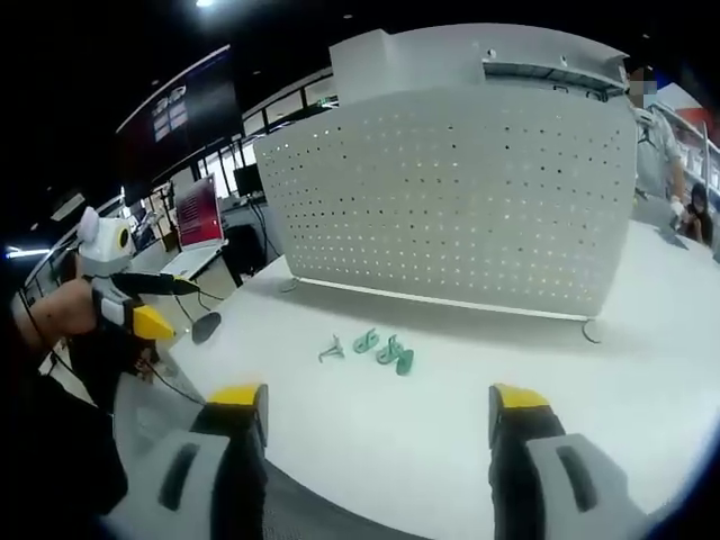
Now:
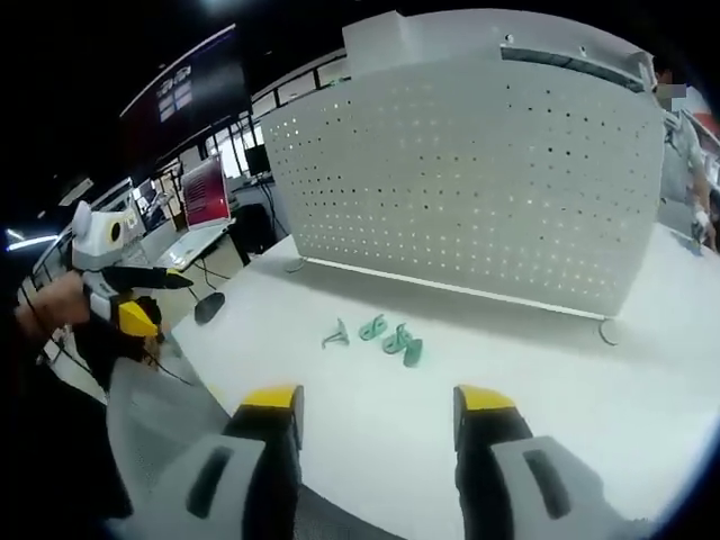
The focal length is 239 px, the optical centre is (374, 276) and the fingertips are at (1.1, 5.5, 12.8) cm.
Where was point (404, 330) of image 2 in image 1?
[395, 342]
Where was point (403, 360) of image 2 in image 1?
[396, 370]
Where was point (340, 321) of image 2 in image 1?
[335, 336]
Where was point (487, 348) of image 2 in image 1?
[475, 354]
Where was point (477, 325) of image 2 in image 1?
[465, 334]
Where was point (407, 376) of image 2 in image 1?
[400, 385]
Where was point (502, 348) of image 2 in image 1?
[489, 354]
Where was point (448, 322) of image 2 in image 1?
[437, 332]
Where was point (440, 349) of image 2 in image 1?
[431, 358]
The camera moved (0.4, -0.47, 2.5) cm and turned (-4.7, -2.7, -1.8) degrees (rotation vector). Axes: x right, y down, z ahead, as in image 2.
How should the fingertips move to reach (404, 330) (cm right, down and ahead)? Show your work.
Same point in image 1: (395, 342)
Lens distortion: small
With the camera's turn undone = (395, 342) rotated by (4.7, 2.7, 1.8) degrees = (404, 322)
Parallax in y = 322 - 330 = -8 px, too small to triangulate
Depth ≈ 35.5 cm
Right of the camera ≈ 4.5 cm
Down from the camera ≈ 8.2 cm
From the fingertips = (right, down, depth) - fingertips = (4.5, 8.2, 35.5) - (1.1, 5.5, 12.8) = (3.4, 2.7, 22.7) cm
Would closing now pinch that exact spot? no
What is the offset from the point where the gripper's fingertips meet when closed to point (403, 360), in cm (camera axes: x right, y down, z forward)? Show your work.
Same point in image 1: (396, 370)
Lens distortion: too large to triangulate
Depth ≈ 31.4 cm
Right of the camera ≈ 4.0 cm
Down from the camera ≈ 11.6 cm
From the fingertips = (right, down, depth) - fingertips = (4.0, 11.6, 31.4) - (1.1, 5.5, 12.8) = (2.9, 6.1, 18.6) cm
Would closing now pinch that exact spot? no
